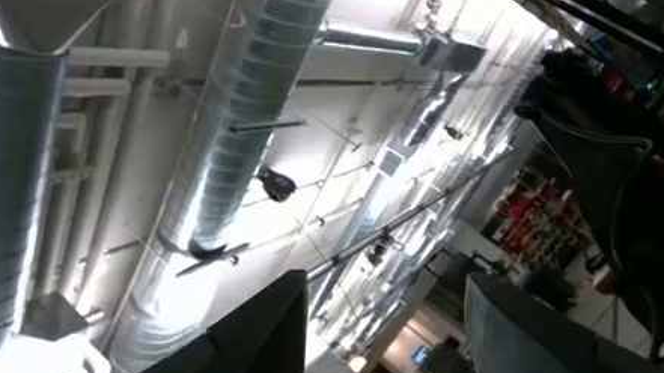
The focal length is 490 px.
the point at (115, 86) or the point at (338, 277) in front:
The point at (115, 86)
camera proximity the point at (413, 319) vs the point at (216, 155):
The point at (216, 155)
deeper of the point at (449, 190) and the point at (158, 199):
The point at (449, 190)
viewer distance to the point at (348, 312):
18.3 ft
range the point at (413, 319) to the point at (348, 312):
2.5 ft
